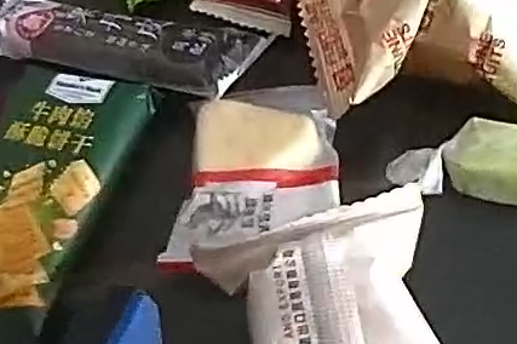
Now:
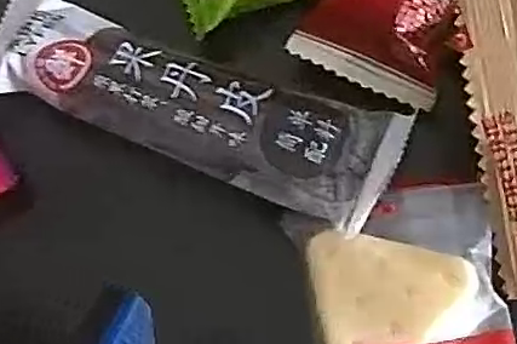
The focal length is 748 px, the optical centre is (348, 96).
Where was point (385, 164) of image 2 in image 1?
[248, 58]
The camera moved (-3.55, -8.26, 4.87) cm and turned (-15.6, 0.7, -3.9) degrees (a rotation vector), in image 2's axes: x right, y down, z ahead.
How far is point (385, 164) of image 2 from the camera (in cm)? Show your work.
Same point in image 1: (248, 58)
Lens distortion: small
Without the rotation = (248, 58) rotated by (15.6, -0.7, 3.9) degrees = (243, -162)
Disparity in y = -162 - 164 = -326 px
Pixels from centre = -162 - 96 = -258 px
Depth = (focal length × move down - pixels from centre × move ahead) / disparity = (748 × (-8.26) - (-258) × 4.87) / (-326) = (-6178.48 - (-1256.46)) / (-326) = -4922.02 / (-326) = 15.1 cm
